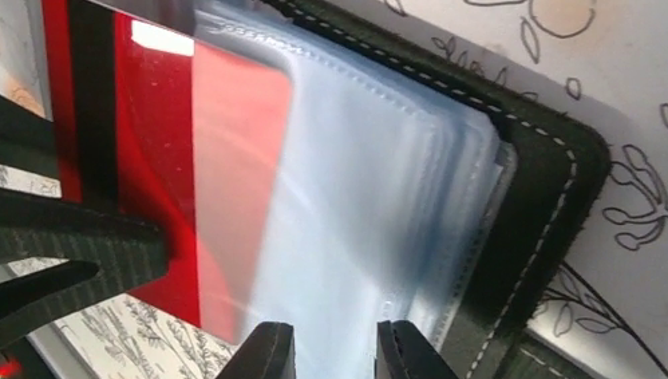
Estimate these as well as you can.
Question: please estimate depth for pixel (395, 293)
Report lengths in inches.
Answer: 4.2 in

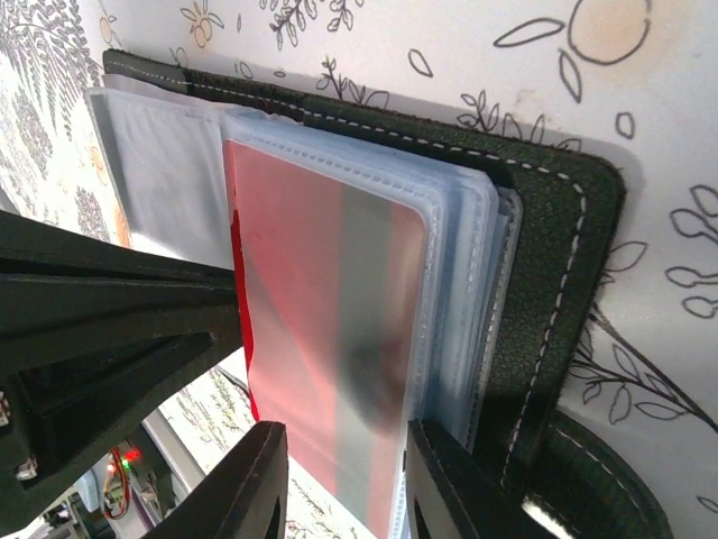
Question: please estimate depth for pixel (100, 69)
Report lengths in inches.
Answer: 6.7 in

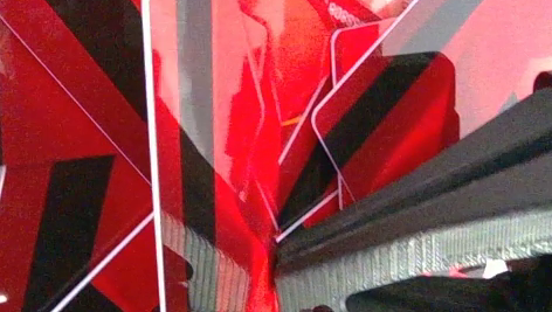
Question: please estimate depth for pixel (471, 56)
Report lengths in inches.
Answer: 6.1 in

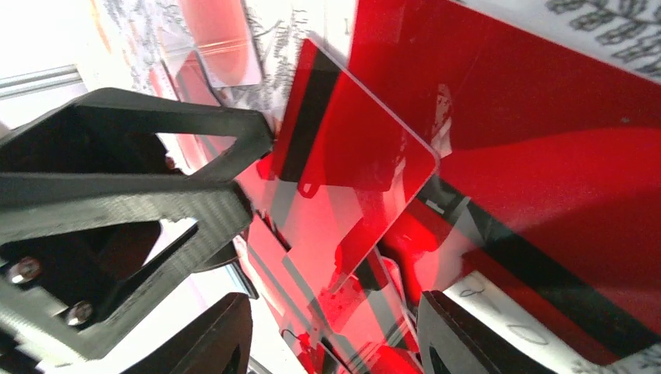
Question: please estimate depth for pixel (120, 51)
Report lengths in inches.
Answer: 12.0 in

